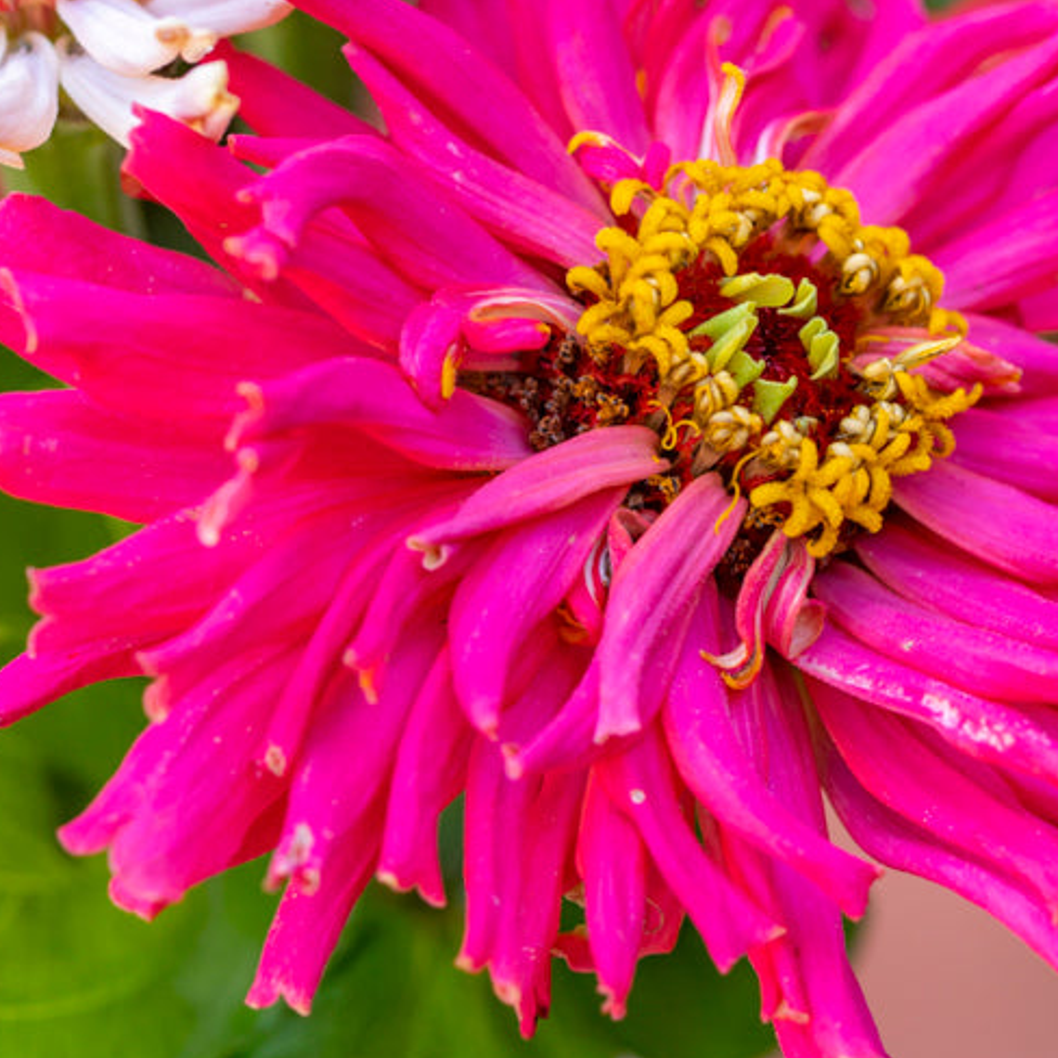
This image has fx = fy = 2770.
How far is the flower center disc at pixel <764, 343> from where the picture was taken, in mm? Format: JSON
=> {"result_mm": 178}
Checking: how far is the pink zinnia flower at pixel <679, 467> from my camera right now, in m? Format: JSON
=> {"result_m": 0.171}
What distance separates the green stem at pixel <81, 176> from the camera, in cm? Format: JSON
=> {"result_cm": 17.7}
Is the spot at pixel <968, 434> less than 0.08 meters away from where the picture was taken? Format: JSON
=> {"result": false}
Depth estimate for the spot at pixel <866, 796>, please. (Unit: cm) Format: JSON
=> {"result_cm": 16.5}
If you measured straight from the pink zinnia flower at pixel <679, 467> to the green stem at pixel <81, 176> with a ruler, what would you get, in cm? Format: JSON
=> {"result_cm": 4.3}
